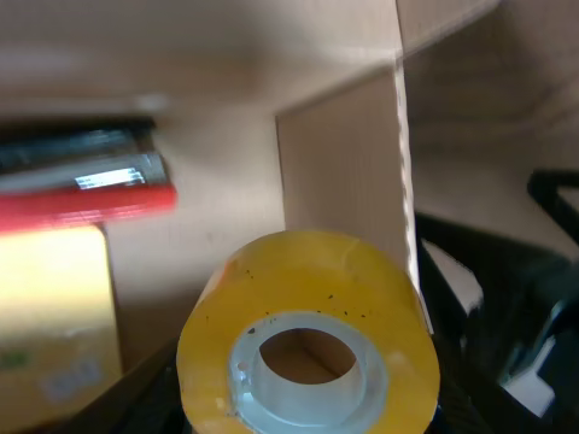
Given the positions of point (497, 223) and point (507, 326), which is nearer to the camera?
point (507, 326)

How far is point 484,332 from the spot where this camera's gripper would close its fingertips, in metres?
0.061

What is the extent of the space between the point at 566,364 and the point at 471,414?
76mm

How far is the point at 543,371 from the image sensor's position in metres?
0.121

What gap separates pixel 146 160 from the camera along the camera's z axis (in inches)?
6.74

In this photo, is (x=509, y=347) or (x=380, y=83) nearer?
(x=509, y=347)

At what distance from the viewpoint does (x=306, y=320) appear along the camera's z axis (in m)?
0.073

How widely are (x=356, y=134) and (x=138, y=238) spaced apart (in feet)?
0.369

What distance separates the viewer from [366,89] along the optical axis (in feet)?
0.460

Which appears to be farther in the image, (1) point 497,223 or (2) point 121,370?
(1) point 497,223

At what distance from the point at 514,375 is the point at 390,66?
0.342ft

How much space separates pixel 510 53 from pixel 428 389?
0.294 meters

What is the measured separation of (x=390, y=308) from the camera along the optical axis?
0.072 meters

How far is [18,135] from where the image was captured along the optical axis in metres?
0.156

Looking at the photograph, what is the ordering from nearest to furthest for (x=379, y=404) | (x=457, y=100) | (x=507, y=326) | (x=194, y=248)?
(x=379, y=404) → (x=507, y=326) → (x=194, y=248) → (x=457, y=100)

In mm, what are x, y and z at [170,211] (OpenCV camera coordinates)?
(-58, -3, 193)

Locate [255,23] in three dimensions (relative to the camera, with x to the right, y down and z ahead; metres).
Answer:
(-0.009, -0.052, 0.105)

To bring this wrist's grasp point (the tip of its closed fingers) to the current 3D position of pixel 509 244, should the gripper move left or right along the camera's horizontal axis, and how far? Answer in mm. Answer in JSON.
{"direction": "right", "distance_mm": 68}

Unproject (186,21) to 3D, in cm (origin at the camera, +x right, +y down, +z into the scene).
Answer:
(-2.6, -5.0, 10.1)

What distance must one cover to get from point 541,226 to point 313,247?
12.13 inches

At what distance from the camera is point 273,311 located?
7.2cm

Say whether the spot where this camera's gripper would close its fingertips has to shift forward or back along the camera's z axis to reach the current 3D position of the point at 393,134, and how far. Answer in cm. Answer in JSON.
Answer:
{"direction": "forward", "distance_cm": 3.7}

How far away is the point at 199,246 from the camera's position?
0.200 m

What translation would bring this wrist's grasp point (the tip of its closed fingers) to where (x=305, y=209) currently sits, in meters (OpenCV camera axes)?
(0.005, -0.038, 0.100)

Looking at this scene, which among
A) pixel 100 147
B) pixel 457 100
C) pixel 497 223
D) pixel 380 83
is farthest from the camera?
pixel 497 223

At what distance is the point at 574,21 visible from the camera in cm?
31.1

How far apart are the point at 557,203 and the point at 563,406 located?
12.5 centimetres
